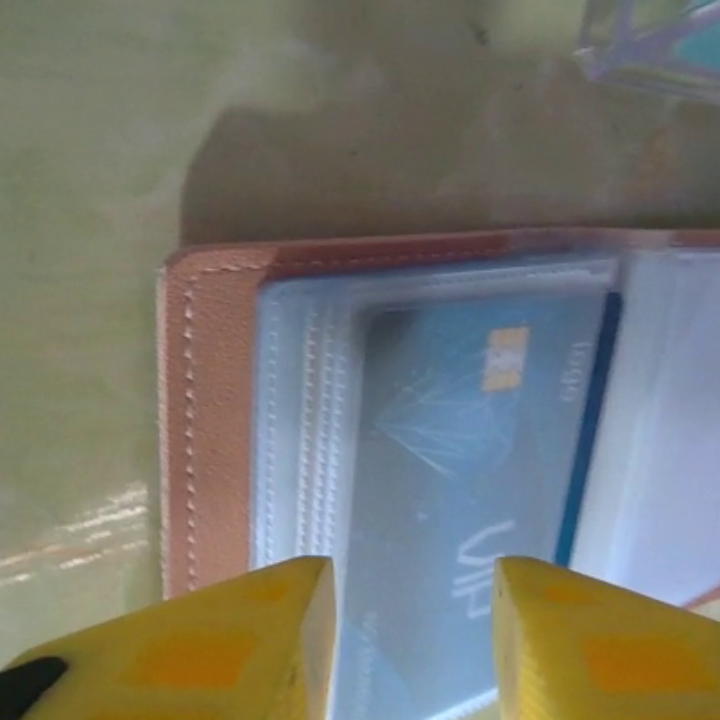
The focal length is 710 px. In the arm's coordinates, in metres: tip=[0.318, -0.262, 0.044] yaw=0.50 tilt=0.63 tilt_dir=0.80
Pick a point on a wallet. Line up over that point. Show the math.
Wallet: pixel (414, 409)
Where the gripper would land: (345, 485)
Gap right in the image ≈ 0.012 m
Gap up in the image ≈ 0.011 m
Image right, in the arm's axes = (cos(yaw), sin(yaw)) = (cos(0.50), sin(0.50)) = (0.878, 0.479)
Image up, in the arm's axes = (-sin(yaw), cos(yaw)) = (-0.479, 0.878)
Move = gap right × image right + gap up × image up = 0.012 × (0.878, 0.479) + 0.011 × (-0.479, 0.878) = (0.005, 0.015) m
Target = tip + move = (0.318, -0.262) + (0.005, 0.015) = (0.323, -0.247) m
Distance to move = √(0.005² + 0.015²) = 0.016 m
Lined up to begin with (within 0.02 m)? 0.016 < 0.02, so yes
